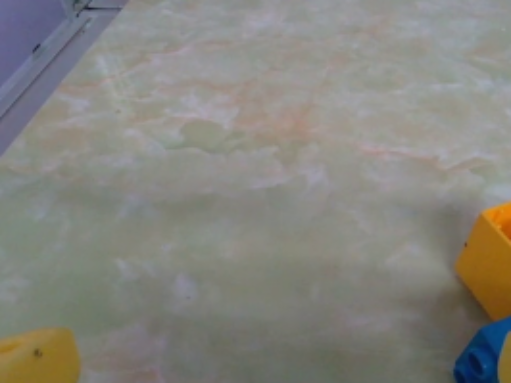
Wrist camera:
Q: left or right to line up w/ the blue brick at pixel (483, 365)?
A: right
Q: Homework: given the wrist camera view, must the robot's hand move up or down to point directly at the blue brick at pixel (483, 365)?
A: down
